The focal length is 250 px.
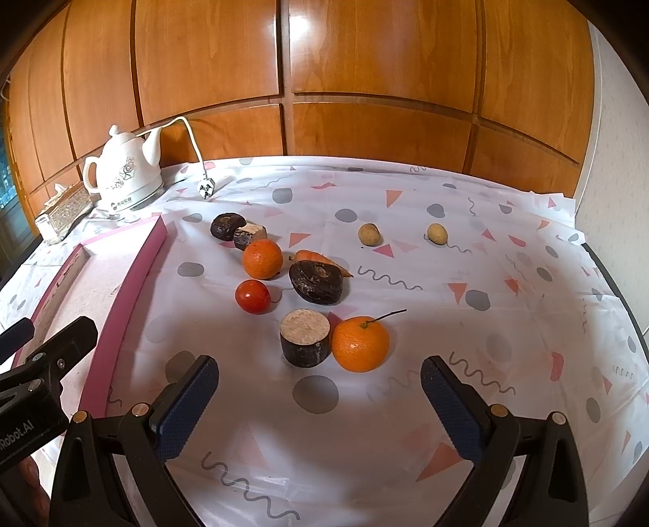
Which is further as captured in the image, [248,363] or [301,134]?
[301,134]

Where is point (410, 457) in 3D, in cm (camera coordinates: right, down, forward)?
(5.7, 10.9, 12.0)

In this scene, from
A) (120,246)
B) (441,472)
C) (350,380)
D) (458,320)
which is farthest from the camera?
(120,246)

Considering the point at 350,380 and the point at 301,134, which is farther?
the point at 301,134

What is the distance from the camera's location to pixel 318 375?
0.17 m

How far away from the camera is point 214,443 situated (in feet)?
0.41

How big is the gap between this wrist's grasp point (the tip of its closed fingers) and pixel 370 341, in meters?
0.04

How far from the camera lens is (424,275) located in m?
0.25

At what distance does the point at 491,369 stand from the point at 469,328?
0.04m

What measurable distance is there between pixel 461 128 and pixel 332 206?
1.108 ft

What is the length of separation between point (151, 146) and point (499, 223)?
0.66 meters

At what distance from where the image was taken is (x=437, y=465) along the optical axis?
11.3cm

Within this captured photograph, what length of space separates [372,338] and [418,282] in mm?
112

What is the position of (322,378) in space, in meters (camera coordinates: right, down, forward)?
(0.002, 0.066, 0.166)

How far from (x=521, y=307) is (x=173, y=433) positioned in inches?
12.15

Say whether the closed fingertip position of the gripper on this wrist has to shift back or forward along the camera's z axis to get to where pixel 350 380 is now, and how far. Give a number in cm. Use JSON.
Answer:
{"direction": "forward", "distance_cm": 3.5}

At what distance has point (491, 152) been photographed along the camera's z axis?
0.39 m

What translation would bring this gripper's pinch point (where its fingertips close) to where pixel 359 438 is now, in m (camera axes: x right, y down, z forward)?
(0.024, 0.060, 0.004)

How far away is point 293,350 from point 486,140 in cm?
54.7

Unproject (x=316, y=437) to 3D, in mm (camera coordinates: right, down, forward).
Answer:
(-2, 95, 133)

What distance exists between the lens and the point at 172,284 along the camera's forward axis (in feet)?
0.75

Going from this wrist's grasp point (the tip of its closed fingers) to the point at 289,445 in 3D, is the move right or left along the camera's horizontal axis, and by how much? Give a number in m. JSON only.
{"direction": "left", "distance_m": 0.019}

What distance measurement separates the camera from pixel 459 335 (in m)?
0.19

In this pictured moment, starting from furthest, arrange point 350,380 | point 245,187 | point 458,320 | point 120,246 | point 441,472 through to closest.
point 245,187 → point 120,246 → point 458,320 → point 350,380 → point 441,472

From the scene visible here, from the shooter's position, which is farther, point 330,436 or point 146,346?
point 146,346

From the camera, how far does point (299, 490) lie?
10.7cm

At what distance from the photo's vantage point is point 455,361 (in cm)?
17.2
